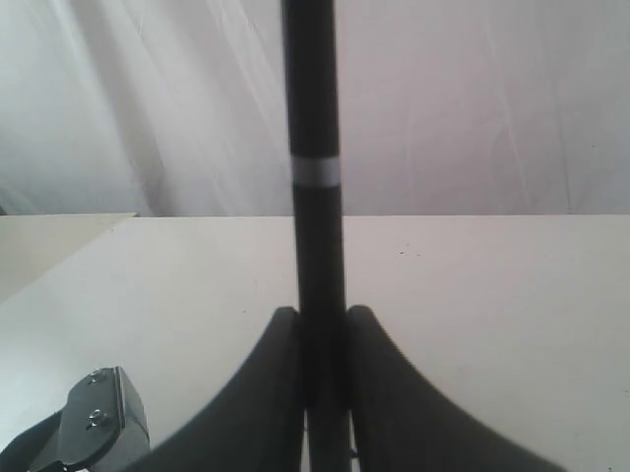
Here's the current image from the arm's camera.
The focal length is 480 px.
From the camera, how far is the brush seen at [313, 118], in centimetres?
9 centimetres

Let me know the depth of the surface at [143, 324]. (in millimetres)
609 millimetres

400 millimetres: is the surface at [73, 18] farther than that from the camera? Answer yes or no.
yes

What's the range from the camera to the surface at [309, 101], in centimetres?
8 centimetres

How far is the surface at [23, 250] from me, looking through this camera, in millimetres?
1112 millimetres

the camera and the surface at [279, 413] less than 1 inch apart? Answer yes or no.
no

